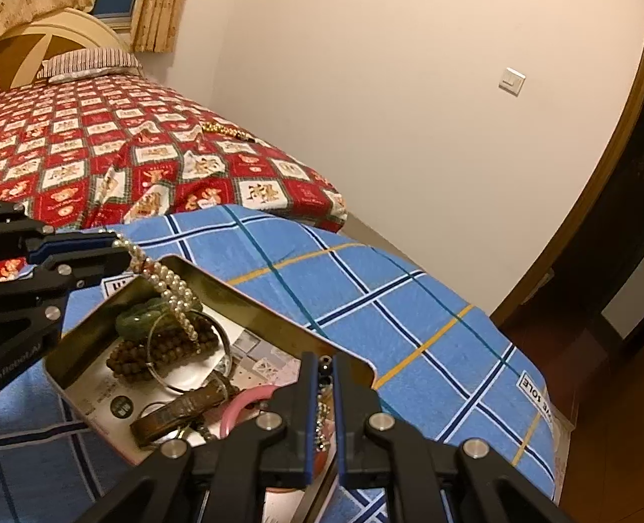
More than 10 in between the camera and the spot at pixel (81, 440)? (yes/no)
No.
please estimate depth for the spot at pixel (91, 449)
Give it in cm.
Its depth is about 13.1 cm.
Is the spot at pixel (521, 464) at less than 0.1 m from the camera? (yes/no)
No.
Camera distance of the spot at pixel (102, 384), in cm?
Approximately 17.0 cm.
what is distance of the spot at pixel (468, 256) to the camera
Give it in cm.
Close to 120.3 cm.
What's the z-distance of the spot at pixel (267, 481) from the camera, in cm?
Estimated at 6.0 cm.
